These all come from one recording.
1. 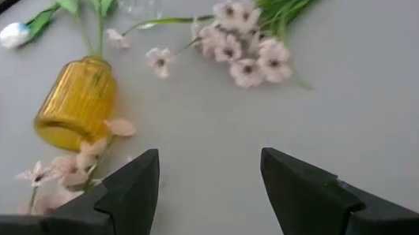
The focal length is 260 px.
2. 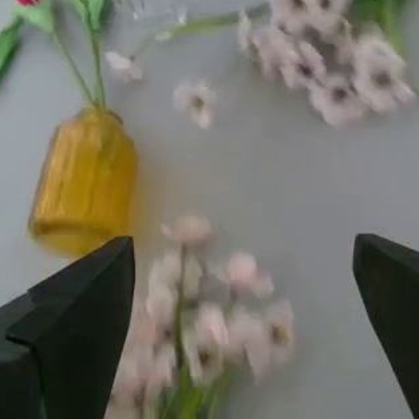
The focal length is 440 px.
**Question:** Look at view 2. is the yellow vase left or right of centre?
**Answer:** left

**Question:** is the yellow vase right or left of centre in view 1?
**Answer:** left

